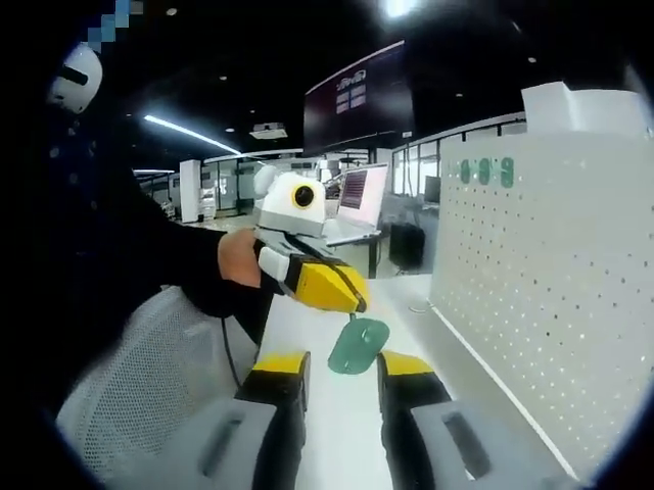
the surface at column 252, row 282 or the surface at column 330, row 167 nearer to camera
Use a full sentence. Out of the surface at column 252, row 282 and the surface at column 330, row 167, closest to the camera is the surface at column 252, row 282.
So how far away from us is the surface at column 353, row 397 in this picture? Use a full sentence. Seen from the camera, the surface at column 353, row 397 lies at a depth of 26 cm.
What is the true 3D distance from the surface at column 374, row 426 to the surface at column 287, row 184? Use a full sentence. The distance separating the surface at column 374, row 426 and the surface at column 287, row 184 is roughly 31 cm.
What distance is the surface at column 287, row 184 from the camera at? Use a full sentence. Looking through the camera, the surface at column 287, row 184 is about 21 cm away.
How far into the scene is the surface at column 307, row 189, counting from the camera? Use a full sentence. The surface at column 307, row 189 is at a depth of 22 cm.
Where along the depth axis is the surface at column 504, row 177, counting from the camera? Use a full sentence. The camera sees the surface at column 504, row 177 at a depth of 24 cm.
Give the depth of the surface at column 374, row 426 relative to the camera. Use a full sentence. The surface at column 374, row 426 is at a depth of 21 cm.
